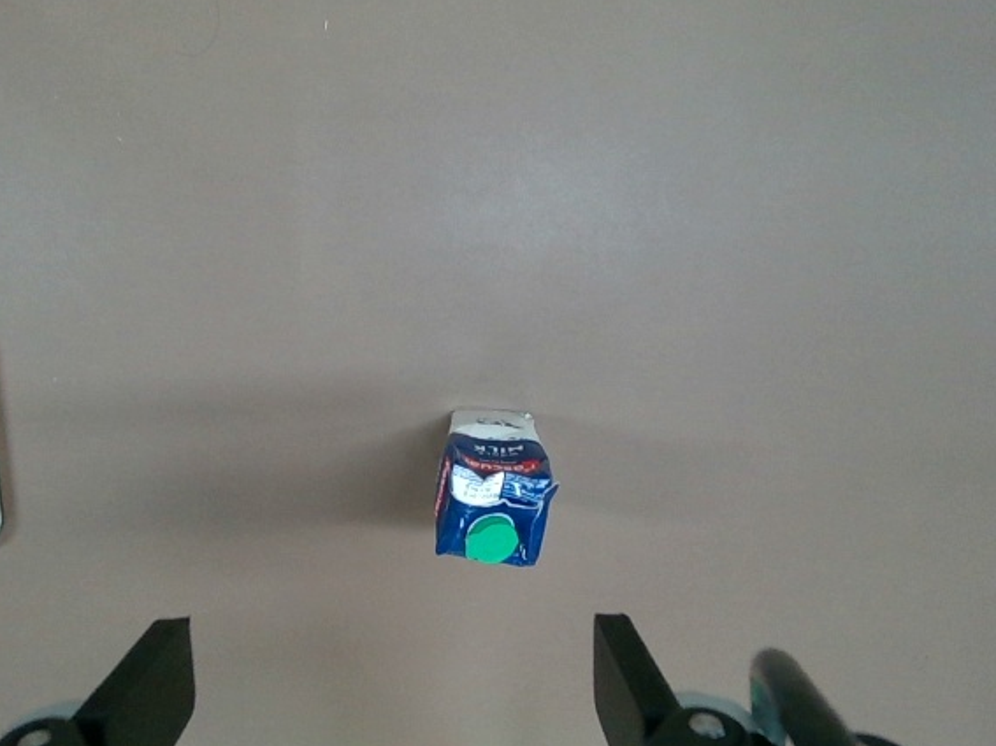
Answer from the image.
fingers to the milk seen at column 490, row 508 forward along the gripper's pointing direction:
26.0 cm
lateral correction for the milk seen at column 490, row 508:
right
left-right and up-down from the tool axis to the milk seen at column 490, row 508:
4.7 cm right; 5.1 cm down
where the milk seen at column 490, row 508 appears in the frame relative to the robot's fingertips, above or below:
above
